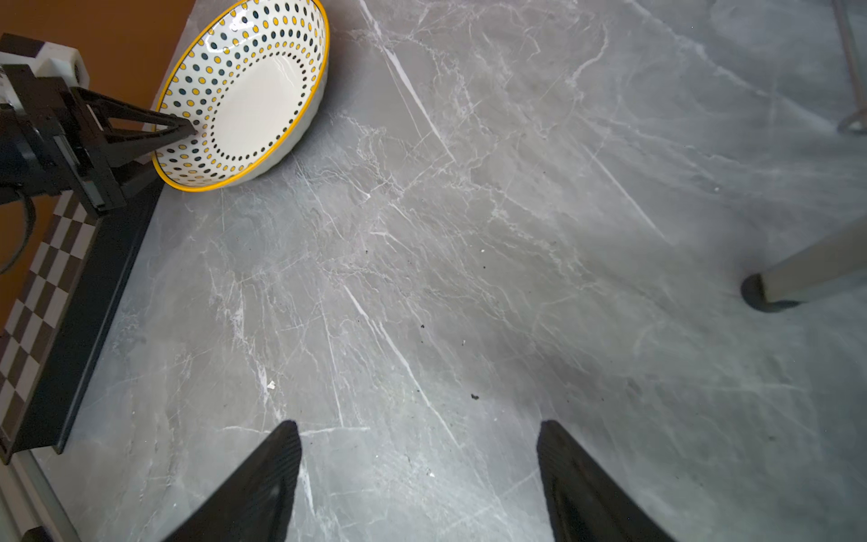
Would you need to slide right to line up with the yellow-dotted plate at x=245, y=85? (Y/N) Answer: N
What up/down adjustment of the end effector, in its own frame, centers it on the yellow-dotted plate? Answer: up: 4.0 inches
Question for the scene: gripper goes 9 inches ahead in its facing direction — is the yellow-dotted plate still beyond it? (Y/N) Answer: Y
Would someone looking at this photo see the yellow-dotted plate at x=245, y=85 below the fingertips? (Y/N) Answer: N
